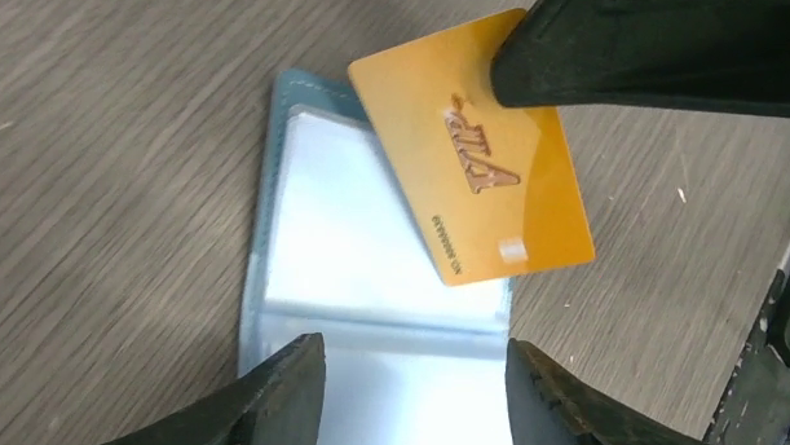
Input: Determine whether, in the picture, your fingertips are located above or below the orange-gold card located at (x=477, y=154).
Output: below
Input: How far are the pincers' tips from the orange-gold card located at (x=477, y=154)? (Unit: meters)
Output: 0.062 m
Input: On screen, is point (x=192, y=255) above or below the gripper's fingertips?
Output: above
